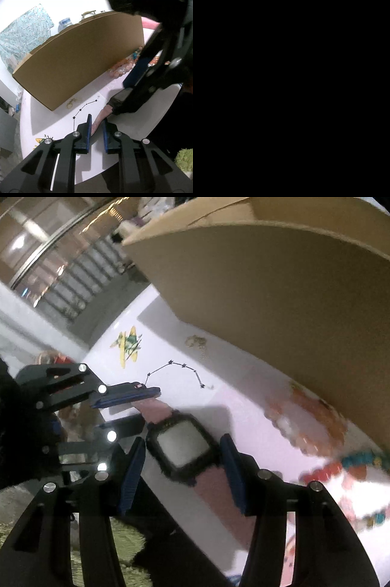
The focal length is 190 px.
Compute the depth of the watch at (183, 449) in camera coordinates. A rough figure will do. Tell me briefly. The watch at (183, 449) sits 4 inches from the camera.
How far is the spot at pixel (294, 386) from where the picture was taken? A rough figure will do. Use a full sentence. The spot at pixel (294, 386) is at a depth of 5 inches.
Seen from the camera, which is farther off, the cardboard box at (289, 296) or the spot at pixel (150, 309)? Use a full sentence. In terms of distance to the camera, between the cardboard box at (289, 296) and the spot at pixel (150, 309) the larger belongs to the spot at pixel (150, 309).
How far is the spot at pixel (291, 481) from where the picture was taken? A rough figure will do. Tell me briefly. The depth of the spot at pixel (291, 481) is 4 inches.
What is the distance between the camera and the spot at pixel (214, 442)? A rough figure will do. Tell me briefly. The spot at pixel (214, 442) sits 4 inches from the camera.
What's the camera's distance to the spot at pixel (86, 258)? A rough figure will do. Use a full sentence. Seen from the camera, the spot at pixel (86, 258) lies at a depth of 60 inches.
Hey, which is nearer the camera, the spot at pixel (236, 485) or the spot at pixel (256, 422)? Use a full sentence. Weighing the spot at pixel (236, 485) against the spot at pixel (256, 422) for camera distance, the nearer is the spot at pixel (236, 485).
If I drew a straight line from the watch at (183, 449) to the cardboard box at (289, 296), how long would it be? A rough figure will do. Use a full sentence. A string stretched from the watch at (183, 449) to the cardboard box at (289, 296) would measure 4 inches.
